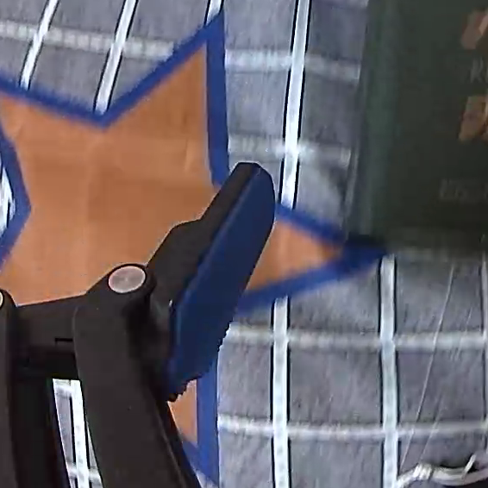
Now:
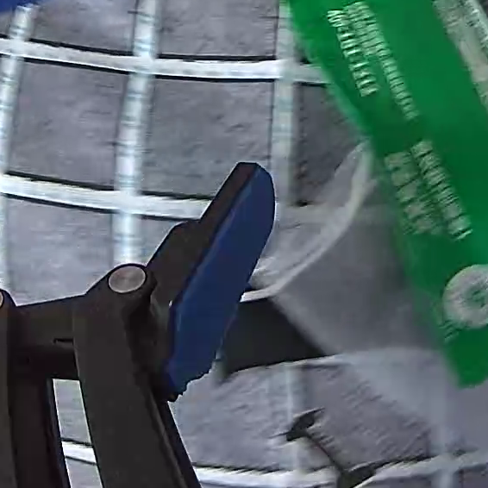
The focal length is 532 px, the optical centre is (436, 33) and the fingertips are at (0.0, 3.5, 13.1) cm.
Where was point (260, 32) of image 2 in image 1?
[470, 314]
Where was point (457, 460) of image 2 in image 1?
out of view
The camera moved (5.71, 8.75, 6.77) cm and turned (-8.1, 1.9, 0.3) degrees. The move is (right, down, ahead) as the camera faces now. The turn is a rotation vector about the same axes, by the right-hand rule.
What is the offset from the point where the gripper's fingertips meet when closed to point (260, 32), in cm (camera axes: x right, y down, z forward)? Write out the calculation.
In image 1: (470, 314)
Lens distortion: noticeable, but triangulation still works here
Corrected for the turn = (470, 314) rotated by (8.1, -1.9, -0.3) degrees = (452, 223)
Disparity in x = 452 − 260 = 192 px
Pixels from centre = 452 − 436 = 16 px
Depth = (focal length × move right − pixels from centre × move ahead) / disparity = (532 × 5.71 − 16 × 6.77) / 192 = (3037.72 − 108.32) / 192 = 2929.4 / 192 = 15.3 cm
Right of the camera = (x − centre x) × depth / focal length = (260 − 436) × 15.3 / 532 = -5.1 cm
Down from the camera = (y − centre y) × depth / focal length = (32 − 33) × 15.3 / 532 = 0.0 cm
From the fingertips = (right, down, depth) − fingertips = (-5.1, 0.0, 15.3) − (0.0, 3.5, 13.1) = (-5.1, -3.5, 2.2) cm
Would closing now pinch that exact spot? no
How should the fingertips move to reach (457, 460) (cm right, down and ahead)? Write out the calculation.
In image 1: out of view, so can't triangulate
Depth by eye ≈ 11.8 cm
Right of the camera ≈ 0.6 cm
Down from the camera ≈ 12.5 cm
From the fingertips = (right, down, depth) − fingertips = (0.6, 12.5, 11.8) − (0.0, 3.5, 13.1) = (0.6, 9.0, -1.3) cm
Would closing now pinch that exact spot? no
